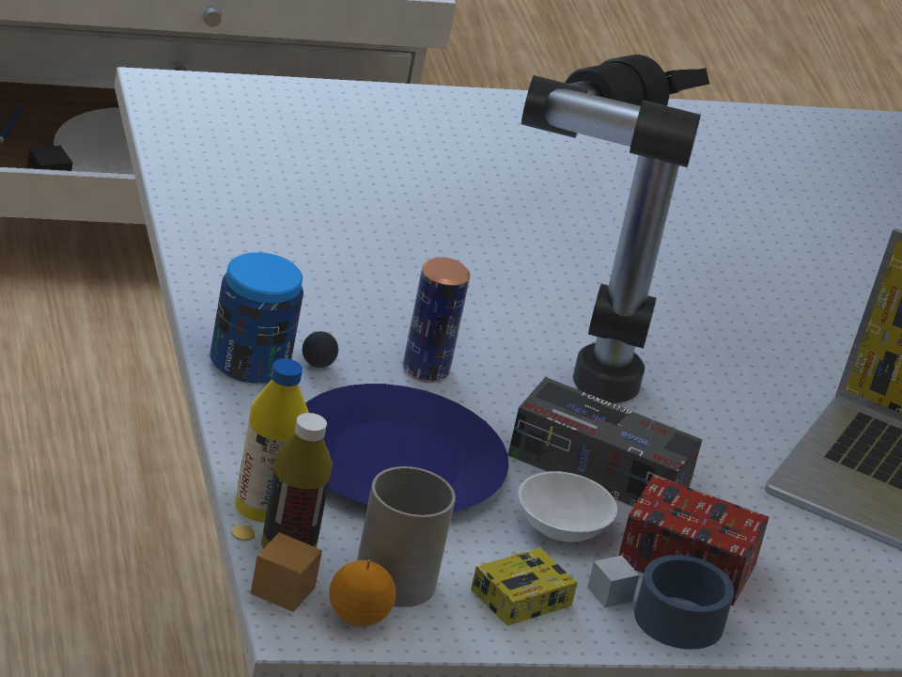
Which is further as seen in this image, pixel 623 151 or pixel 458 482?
pixel 623 151

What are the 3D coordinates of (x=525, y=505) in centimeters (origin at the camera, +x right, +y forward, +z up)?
(7.8, 358.2, -17.3)

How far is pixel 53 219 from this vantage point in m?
5.081

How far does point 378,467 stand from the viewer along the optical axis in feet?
11.864

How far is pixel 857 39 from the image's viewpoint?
604.1 cm

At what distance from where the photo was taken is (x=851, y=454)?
3780mm

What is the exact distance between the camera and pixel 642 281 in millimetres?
3726

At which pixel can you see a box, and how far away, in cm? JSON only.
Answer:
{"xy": [523, 586], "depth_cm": 344.2}

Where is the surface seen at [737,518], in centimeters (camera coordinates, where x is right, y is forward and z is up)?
(29.4, 354.8, -18.5)

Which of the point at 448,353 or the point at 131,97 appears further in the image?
the point at 131,97

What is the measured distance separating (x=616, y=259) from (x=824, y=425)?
1.025 ft

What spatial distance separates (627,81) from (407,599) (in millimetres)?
798

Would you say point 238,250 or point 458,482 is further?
point 238,250

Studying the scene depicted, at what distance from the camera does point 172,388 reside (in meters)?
4.768

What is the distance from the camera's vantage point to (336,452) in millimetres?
3626

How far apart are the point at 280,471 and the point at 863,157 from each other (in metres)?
1.247

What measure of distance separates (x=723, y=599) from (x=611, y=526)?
0.199 metres

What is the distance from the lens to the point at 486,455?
3.654 meters
